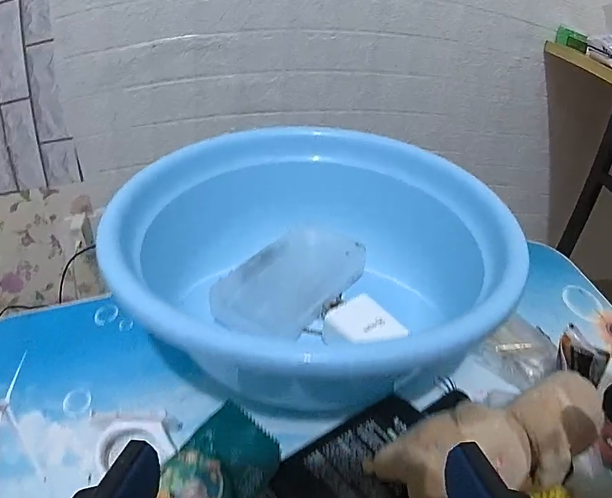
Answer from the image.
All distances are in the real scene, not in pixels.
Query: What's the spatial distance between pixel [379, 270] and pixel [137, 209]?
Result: 0.195 m
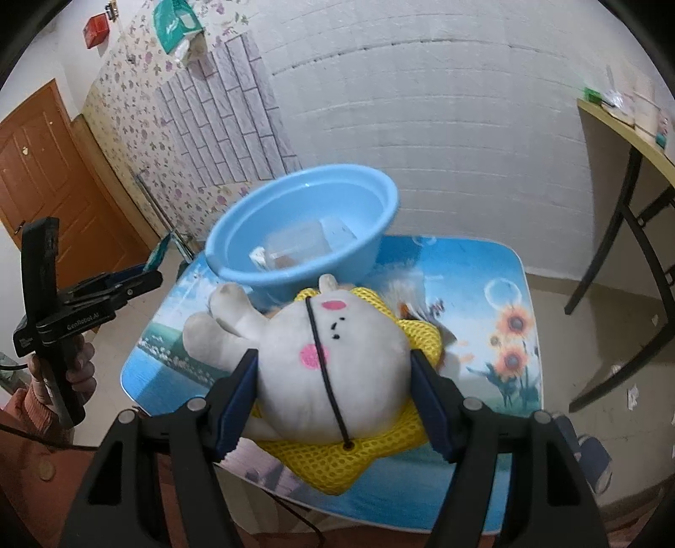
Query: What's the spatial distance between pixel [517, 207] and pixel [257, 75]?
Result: 0.911 m
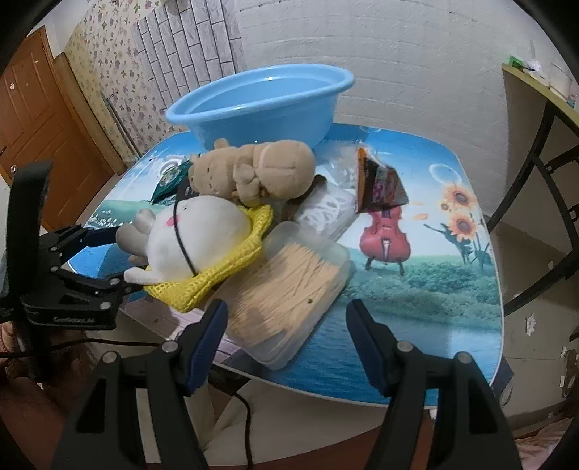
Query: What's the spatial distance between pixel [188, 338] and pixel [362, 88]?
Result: 0.797 m
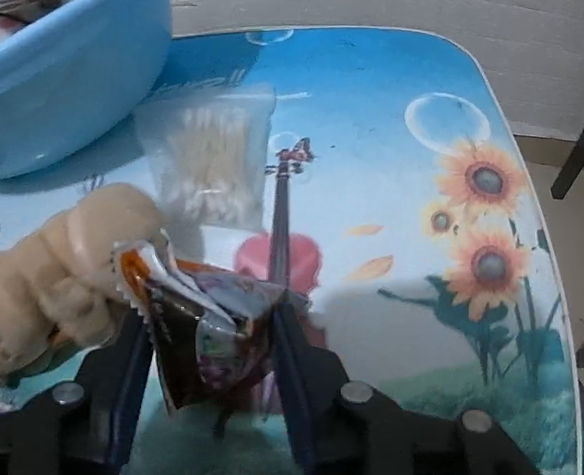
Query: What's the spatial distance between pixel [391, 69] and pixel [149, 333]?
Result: 0.210 m
